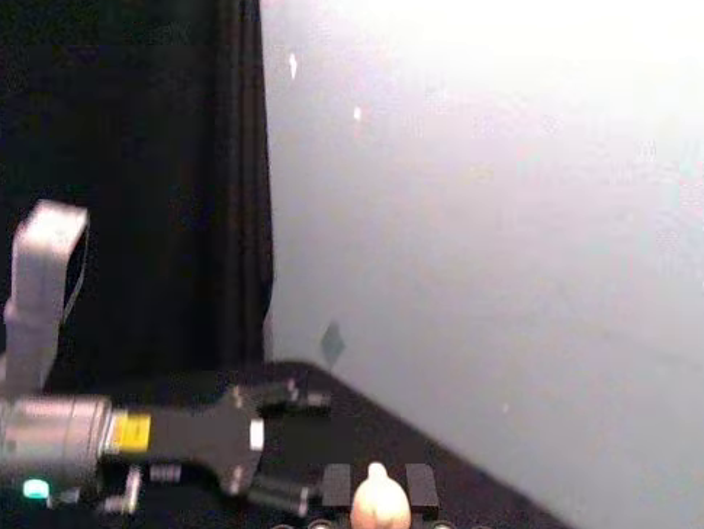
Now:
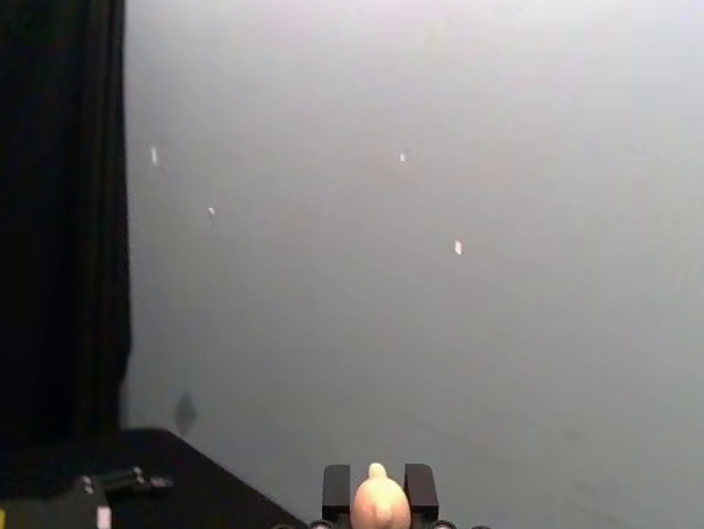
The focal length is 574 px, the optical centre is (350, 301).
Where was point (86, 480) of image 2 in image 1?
[236, 393]
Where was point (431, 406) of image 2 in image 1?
[649, 322]
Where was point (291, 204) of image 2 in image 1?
[455, 90]
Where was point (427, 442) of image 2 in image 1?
[641, 368]
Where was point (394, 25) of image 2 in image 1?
out of view
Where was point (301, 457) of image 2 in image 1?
[466, 389]
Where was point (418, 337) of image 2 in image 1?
[632, 234]
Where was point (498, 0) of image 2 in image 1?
out of view
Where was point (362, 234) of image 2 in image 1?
[551, 111]
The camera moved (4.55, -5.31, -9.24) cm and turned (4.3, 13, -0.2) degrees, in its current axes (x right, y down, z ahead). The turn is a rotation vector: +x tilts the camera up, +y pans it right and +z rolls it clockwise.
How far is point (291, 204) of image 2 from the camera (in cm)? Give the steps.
Same point in image 1: (455, 90)
Lens distortion: small
Corrected for the turn = (455, 90) rotated by (-4.3, -13, 0.2) degrees = (323, 141)
Disparity in y = 141 - 204 = -63 px
Pixels from centre = 141 - 301 = -160 px
Depth = (focal length * move down - pixels from centre * move ahead) / disparity = (574 * (-5.31) - (-160) * (-9.24)) / (-63) = (-3047.94 - 1478.4) / (-63) = -4526.34 / (-63) = 71.8 cm
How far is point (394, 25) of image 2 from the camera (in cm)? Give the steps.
Same point in image 1: out of view, so can't triangulate
Depth ≈ 58.1 cm
